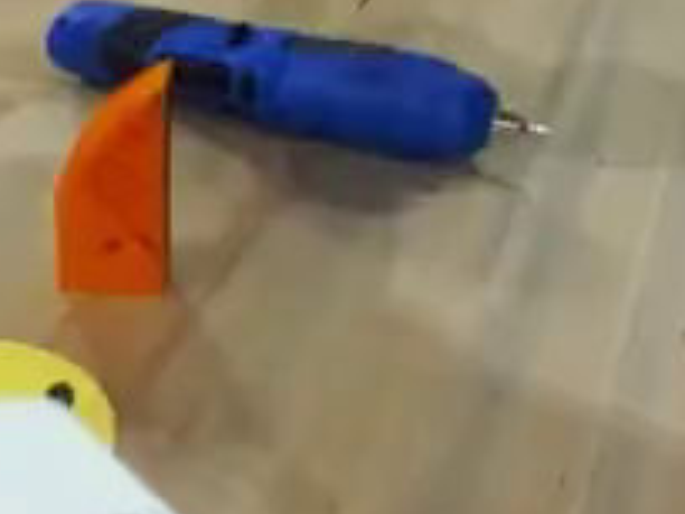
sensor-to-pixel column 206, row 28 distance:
22 inches
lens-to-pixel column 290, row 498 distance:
15 inches
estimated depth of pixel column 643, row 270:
19 inches
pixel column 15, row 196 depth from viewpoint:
20 inches
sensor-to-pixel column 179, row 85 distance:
22 inches
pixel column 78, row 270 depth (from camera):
18 inches
